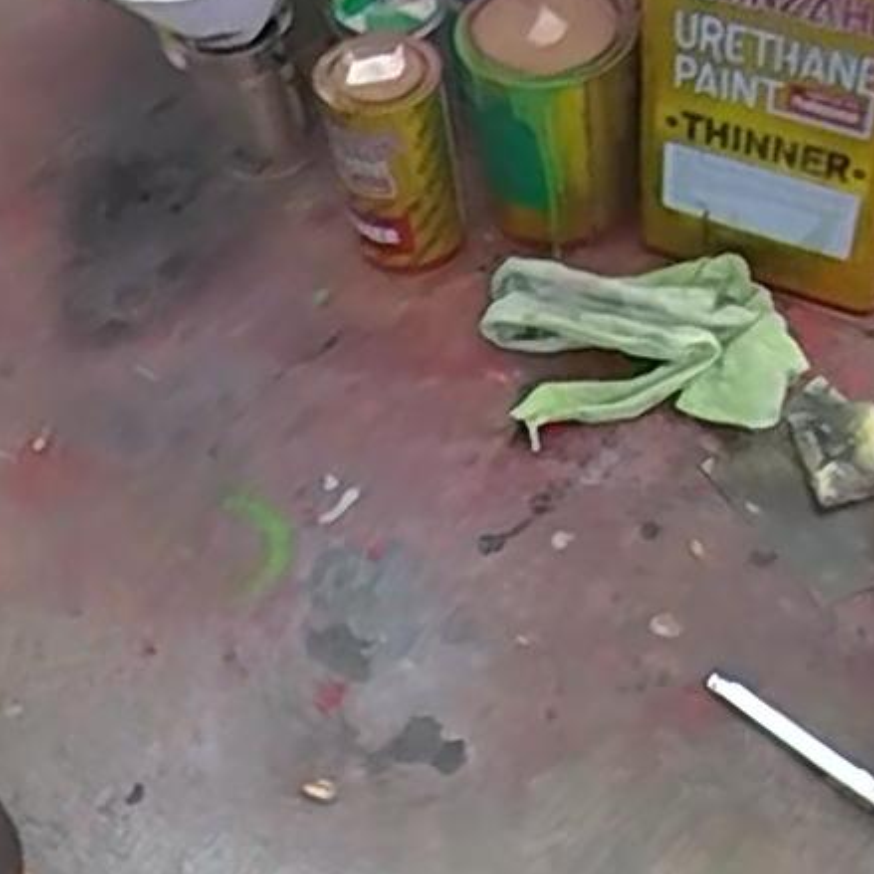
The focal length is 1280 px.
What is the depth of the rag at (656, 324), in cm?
75.2
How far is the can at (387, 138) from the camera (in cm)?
79.4
